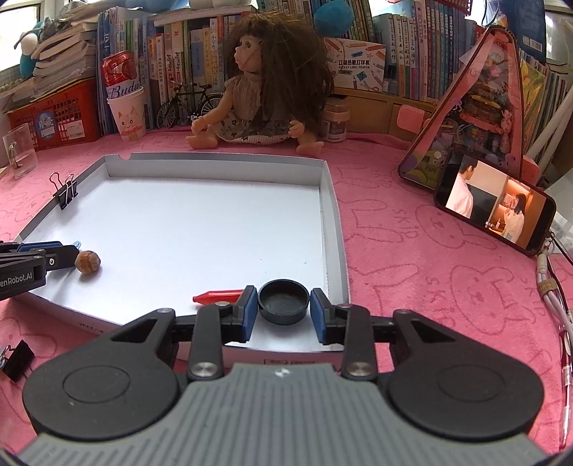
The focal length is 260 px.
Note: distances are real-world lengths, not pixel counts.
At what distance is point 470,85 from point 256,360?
0.345m

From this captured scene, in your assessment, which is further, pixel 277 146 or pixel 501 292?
pixel 277 146

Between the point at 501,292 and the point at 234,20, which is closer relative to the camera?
the point at 501,292

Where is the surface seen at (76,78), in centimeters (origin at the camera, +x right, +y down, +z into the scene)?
(-43.0, -31.3, 36.3)

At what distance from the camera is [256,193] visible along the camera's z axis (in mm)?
289

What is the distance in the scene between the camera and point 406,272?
0.208 metres

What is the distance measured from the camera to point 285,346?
0.507ft

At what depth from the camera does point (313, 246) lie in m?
0.228

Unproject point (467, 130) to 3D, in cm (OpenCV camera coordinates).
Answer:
(23.3, -12.4, 26.2)

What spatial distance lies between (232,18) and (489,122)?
46.4 cm

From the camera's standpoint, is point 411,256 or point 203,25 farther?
point 203,25

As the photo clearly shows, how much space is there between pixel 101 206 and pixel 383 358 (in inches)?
12.41

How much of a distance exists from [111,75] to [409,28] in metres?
0.552

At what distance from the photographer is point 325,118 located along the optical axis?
40.9cm

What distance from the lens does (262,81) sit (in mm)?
356

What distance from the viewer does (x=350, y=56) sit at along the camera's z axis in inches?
15.60

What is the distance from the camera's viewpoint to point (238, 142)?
403 mm

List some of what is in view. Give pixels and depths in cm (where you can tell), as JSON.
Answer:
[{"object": "pink house-shaped toy", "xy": [476, 118], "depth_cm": 24.7}, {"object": "black cap", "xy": [284, 302], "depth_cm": 16.2}, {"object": "phone", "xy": [496, 208], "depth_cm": 24.4}, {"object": "red crayon", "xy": [217, 296]}]
